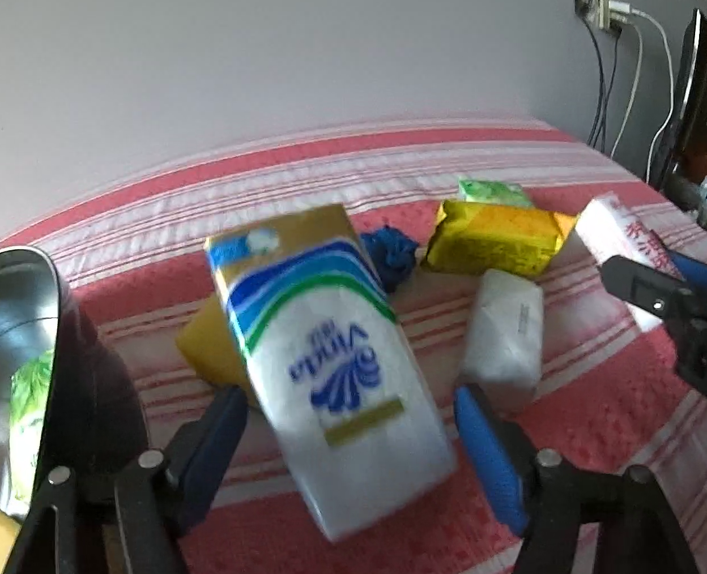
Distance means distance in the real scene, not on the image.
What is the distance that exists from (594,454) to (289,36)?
1.454 feet

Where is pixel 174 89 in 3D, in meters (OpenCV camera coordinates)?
(-0.196, -0.220, 0.300)

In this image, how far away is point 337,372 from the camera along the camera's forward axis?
9.5cm

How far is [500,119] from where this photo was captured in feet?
1.482

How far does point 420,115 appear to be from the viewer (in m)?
0.433

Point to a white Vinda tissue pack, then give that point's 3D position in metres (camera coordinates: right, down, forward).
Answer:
(343, 365), at (-0.003, 0.022, 0.096)

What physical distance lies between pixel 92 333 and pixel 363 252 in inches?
4.67

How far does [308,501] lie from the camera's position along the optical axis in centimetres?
8.3

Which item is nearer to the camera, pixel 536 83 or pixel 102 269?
pixel 102 269

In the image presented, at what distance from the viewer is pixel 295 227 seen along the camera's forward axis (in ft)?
0.361

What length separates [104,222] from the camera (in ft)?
0.843

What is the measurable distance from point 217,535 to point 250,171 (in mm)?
294

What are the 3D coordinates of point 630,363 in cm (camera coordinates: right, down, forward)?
(15.2, 4.0, 14.2)

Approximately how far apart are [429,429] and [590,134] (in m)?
0.776

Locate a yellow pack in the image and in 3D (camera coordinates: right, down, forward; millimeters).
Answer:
(204, 351), at (-57, 24, 123)

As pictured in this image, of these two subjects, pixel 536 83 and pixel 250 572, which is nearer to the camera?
pixel 250 572

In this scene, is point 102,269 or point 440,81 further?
point 440,81

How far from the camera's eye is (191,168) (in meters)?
0.324

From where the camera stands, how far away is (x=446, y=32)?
1.194 feet
